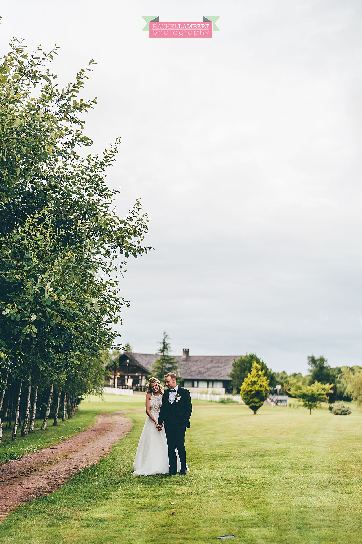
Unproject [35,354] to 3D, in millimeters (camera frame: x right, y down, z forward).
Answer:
(-3925, 2217, 11680)

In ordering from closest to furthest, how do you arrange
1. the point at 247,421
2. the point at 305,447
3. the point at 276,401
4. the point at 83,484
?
1. the point at 83,484
2. the point at 305,447
3. the point at 247,421
4. the point at 276,401

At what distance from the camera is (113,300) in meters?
12.1

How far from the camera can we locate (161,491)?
30.6ft

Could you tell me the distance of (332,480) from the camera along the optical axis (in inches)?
436

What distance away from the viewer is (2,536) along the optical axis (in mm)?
6797

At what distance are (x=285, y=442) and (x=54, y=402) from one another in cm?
1717

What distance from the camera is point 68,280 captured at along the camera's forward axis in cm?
879

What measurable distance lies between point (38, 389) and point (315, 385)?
31.7m

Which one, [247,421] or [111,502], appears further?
[247,421]

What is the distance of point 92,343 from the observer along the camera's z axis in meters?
11.3

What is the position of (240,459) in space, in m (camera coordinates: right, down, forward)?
(1.96, 6.16, 14.24)

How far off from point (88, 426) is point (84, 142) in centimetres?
1918

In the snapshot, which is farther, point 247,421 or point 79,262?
point 247,421

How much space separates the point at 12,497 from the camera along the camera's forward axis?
30.2 feet

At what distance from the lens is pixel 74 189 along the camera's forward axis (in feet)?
38.7

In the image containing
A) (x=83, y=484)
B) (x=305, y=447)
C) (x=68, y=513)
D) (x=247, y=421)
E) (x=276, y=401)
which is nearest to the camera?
(x=68, y=513)

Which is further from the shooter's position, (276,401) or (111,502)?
(276,401)

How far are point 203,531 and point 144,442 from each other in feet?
15.0

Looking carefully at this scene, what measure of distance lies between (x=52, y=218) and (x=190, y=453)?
32.0 feet

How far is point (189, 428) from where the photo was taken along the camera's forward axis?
2581 centimetres

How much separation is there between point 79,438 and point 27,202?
1318 cm

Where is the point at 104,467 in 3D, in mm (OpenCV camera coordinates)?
(-2192, 5607, 12414)
